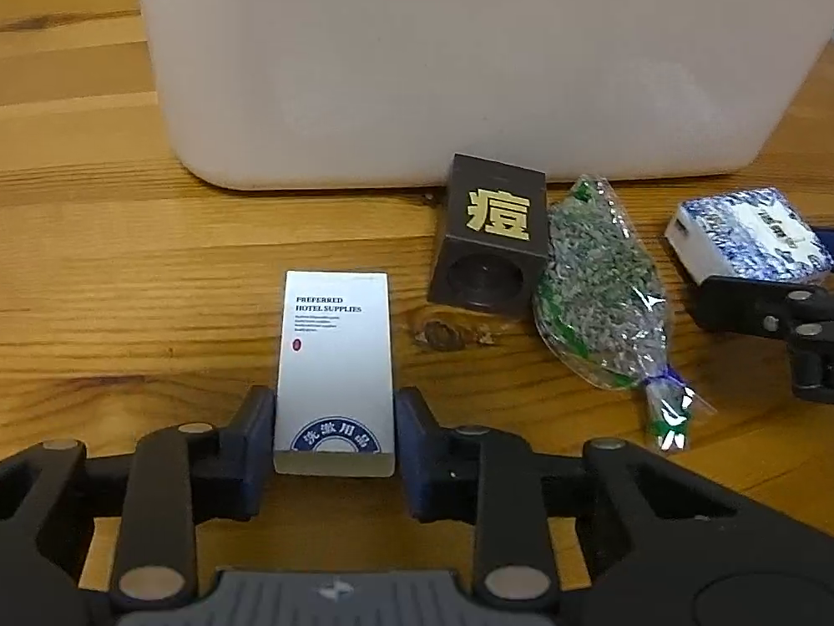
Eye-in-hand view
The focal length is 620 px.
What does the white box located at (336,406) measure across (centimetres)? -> 2.8 centimetres, roughly.
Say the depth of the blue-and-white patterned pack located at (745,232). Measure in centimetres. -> The camera is 19.6 centimetres from the blue-and-white patterned pack located at (745,232).
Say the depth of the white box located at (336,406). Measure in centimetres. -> Approximately 14.9 centimetres.
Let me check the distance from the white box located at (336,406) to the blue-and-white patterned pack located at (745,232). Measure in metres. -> It comes to 0.165 metres.
